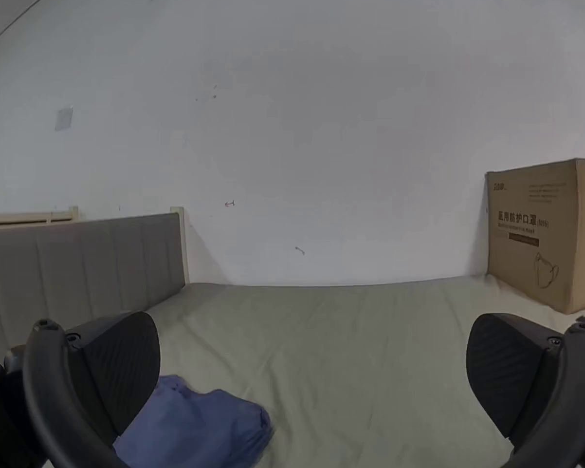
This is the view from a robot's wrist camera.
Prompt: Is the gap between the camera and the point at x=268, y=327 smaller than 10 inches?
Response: Nope.

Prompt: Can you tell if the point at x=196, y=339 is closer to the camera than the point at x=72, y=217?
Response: Yep.

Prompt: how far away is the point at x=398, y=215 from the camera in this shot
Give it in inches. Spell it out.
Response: Forty-seven inches.

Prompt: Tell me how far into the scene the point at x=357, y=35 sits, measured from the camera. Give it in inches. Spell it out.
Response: Forty-three inches.

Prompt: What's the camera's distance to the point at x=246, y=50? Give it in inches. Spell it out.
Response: Forty-seven inches.

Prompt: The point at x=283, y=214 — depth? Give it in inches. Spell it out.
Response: Fifty inches.

